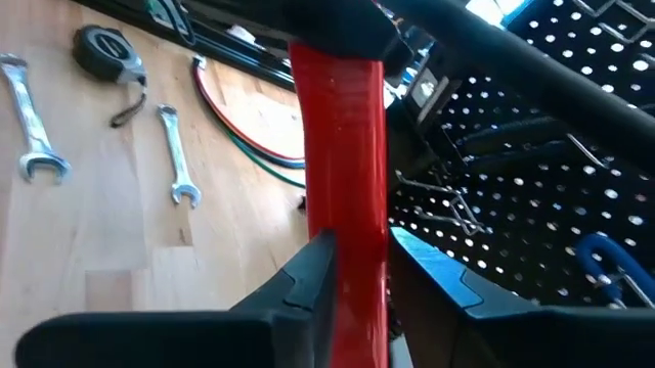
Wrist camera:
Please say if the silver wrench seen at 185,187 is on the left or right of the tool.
I'm going with left.
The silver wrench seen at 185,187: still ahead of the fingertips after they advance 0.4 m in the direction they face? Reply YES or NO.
NO.
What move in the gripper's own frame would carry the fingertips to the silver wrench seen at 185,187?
Shift 0.167 m to the left, 0.070 m down and 0.229 m forward.
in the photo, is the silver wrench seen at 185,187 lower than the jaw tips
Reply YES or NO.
NO.
